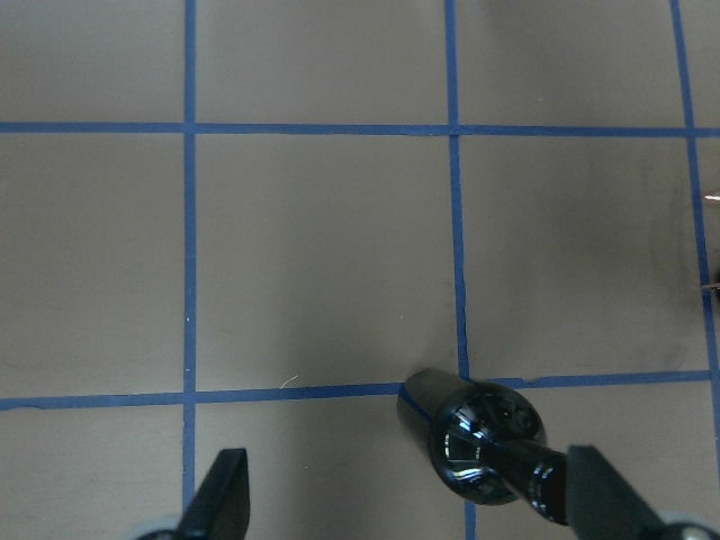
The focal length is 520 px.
How far is the bottle displaced sideways from the gripper fingers?
=> right: 53 mm
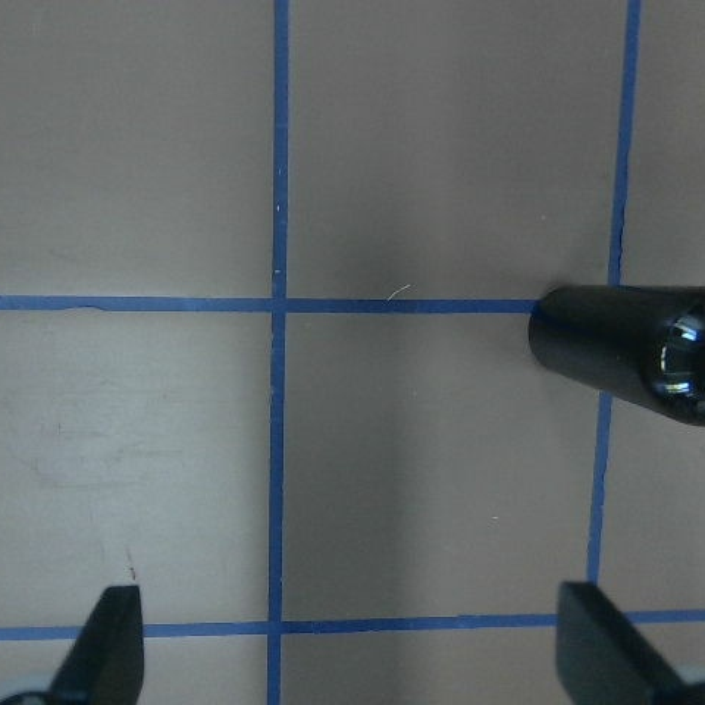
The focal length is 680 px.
How far is the bottle displaced sideways from the gripper fingers?
=> right: 172 mm
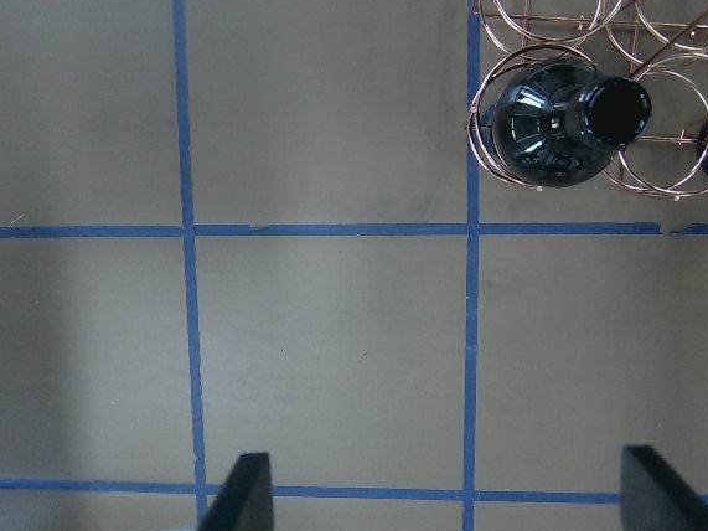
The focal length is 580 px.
How far is the bottle seen at (566, 114) displaced sideways from the gripper fingers?
=> right: 63 mm
